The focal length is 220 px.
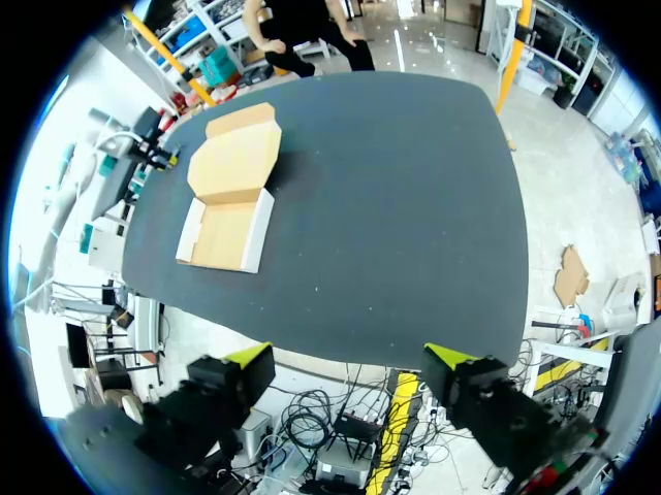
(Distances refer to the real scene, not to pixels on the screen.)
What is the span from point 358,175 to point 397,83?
331 millimetres

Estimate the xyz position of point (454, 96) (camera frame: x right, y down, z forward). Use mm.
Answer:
(269, -413, 358)

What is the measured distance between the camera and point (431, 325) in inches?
11.22

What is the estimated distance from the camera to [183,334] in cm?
123.8

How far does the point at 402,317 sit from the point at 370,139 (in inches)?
12.76

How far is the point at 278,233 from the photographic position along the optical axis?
35.8 centimetres

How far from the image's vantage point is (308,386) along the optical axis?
3.035 ft

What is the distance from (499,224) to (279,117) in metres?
0.54

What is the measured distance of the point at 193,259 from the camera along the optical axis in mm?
389

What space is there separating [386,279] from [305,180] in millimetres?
228

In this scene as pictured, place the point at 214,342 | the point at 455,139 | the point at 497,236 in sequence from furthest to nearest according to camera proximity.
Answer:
the point at 214,342 → the point at 455,139 → the point at 497,236

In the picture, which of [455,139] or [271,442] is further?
[271,442]

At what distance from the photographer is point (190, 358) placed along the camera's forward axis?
1189mm

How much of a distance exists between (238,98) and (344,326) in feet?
2.59

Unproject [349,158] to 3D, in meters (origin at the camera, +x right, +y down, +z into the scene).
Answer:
(0.008, -0.195, 0.363)

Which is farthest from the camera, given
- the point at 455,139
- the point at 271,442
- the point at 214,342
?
the point at 214,342

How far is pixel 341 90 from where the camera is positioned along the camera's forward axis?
41.7 centimetres

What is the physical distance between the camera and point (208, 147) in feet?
1.16

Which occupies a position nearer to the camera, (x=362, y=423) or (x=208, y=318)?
(x=208, y=318)

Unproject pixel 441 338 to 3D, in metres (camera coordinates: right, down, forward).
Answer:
(0.139, 0.108, 0.278)

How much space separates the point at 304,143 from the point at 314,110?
0.12 metres

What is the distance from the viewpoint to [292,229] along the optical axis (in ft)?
1.16

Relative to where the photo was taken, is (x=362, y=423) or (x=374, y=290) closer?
(x=374, y=290)
